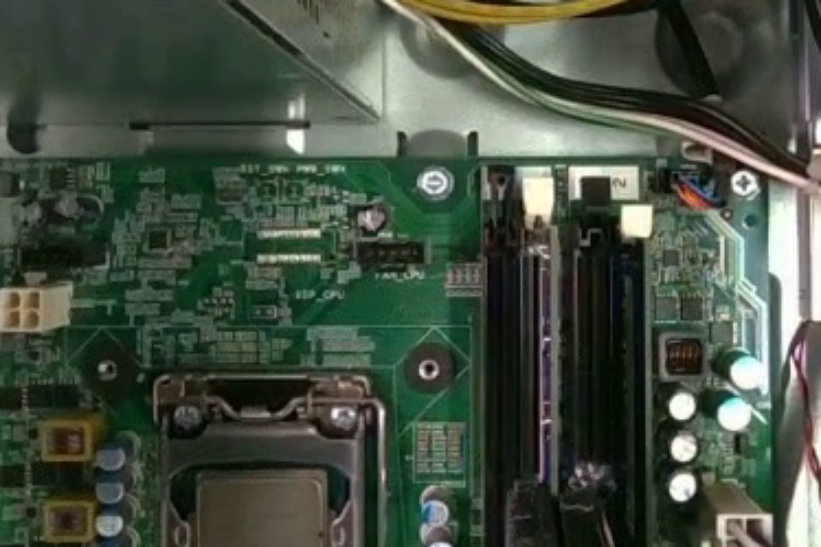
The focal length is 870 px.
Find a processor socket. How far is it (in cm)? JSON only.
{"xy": [266, 541], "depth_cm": 19.5}
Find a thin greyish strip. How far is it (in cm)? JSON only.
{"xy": [547, 335], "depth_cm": 19.9}
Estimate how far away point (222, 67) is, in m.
0.13
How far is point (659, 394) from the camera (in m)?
0.20
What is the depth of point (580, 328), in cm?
19.8
